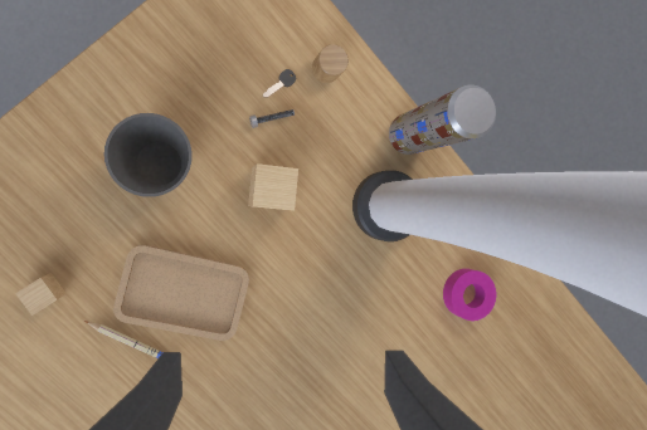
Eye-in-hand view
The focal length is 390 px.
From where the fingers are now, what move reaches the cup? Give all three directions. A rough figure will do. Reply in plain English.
To get to the cup: 153mm left, 78mm up and 324mm forward.
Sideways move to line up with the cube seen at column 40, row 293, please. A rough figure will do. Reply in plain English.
249mm left to line up with the cube seen at column 40, row 293.
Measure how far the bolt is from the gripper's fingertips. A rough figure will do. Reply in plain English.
The bolt is 369mm away.
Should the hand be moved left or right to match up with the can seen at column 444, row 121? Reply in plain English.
From what I can see, right.
